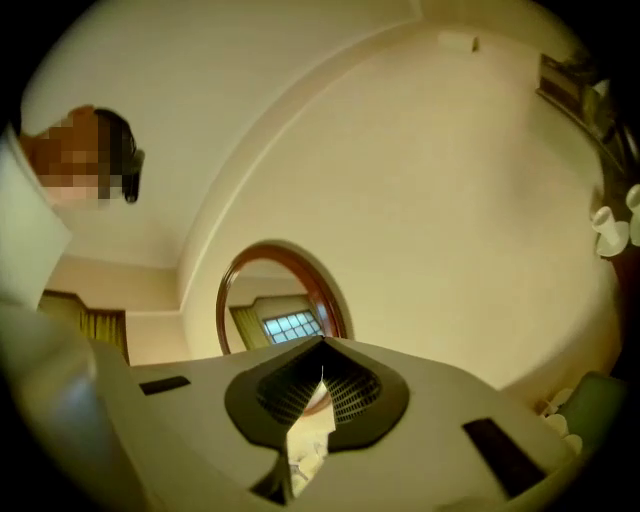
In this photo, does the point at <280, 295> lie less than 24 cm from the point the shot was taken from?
Nope.
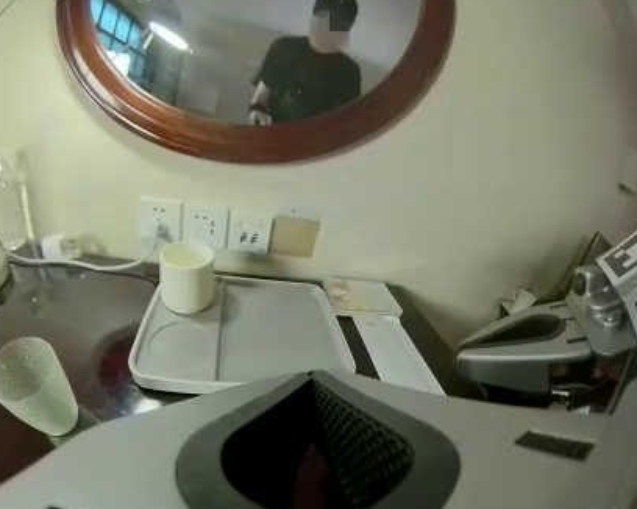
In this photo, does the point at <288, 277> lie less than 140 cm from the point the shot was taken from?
Yep.
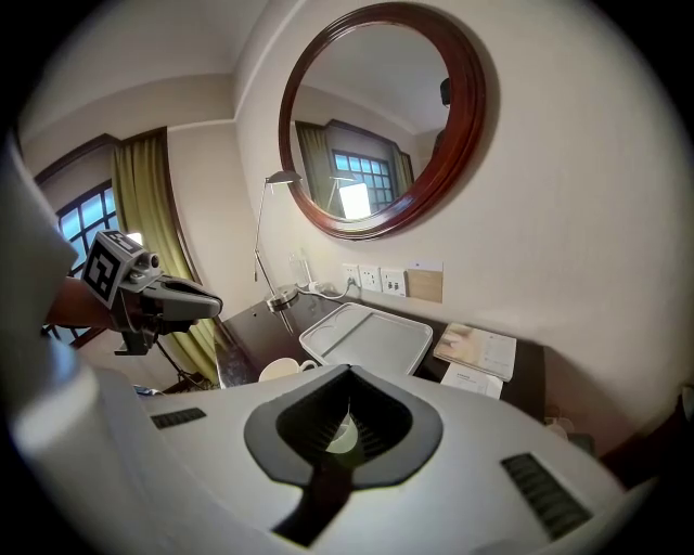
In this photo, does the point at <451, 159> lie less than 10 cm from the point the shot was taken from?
Nope.
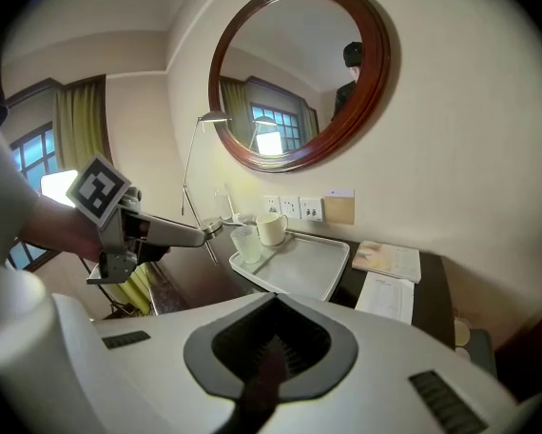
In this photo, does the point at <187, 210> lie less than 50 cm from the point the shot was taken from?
Nope.
